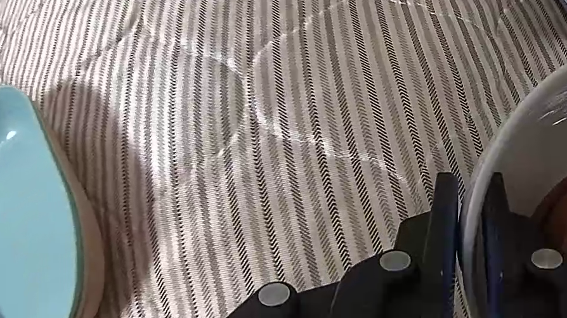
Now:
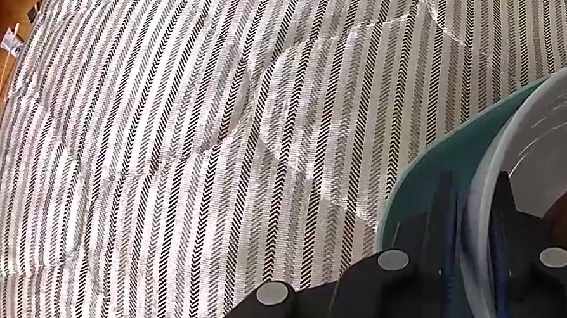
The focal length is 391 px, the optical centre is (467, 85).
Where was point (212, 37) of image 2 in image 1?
out of view
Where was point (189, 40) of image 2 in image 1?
out of view
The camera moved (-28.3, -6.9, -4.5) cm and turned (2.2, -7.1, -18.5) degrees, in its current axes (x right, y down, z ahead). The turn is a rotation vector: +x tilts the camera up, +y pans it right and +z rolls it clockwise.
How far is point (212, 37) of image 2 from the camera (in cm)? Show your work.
Match in image 1: out of view, so can't triangulate
Depth by eye ≈ 16.3 cm
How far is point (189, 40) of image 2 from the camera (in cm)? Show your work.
Match in image 1: out of view, so can't triangulate
Depth by eye ≈ 15.8 cm
